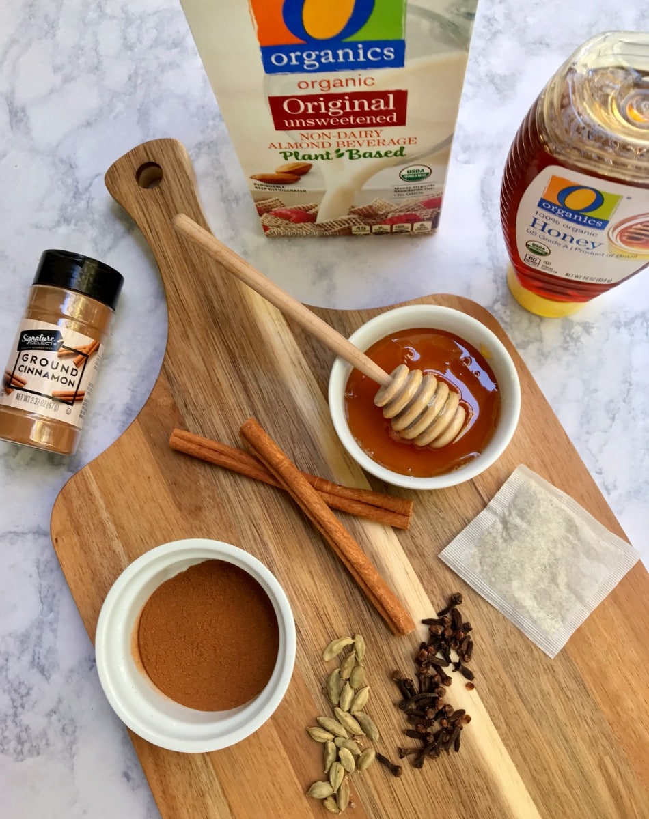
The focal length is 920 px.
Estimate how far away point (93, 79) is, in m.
0.462
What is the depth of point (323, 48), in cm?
32.0
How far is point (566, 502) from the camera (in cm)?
38.7
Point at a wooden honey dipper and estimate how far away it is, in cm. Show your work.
Position in the image: (395, 390)
Edges: (175, 218), (457, 434)
Span in pixels = √((457 − 175)² + (434 − 218)²) = 355 px
Real span ≈ 14.3 cm
Distance = focal length × real span / span in pixels = 920 × 14.3 / 355 = 37.1 cm
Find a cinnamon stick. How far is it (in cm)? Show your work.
Position in the image: (323, 486)
Edges: (169, 439), (410, 517)
Span in pixels = √((410 − 169)² + (517 − 439)²) = 253 px
Real span ≈ 10.7 cm
Distance = focal length × real span / span in pixels = 920 × 10.7 / 253 = 38.9 cm
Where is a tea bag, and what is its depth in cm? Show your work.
Position in the image: (539, 558)
Edges: (477, 516), (600, 601)
Span in pixels = √((600 − 477)² + (601 − 516)²) = 150 px
Real span ≈ 6.2 cm
Distance = focal length × real span / span in pixels = 920 × 6.2 / 150 = 38.0 cm
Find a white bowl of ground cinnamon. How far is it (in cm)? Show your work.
Position in the image: (195, 644)
Edges: (182, 751), (208, 540)
Span in pixels = √((208 − 182)² + (751 − 540)²) = 213 px
Real span ≈ 8.5 cm
Distance = focal length × real span / span in pixels = 920 × 8.5 / 213 = 36.7 cm
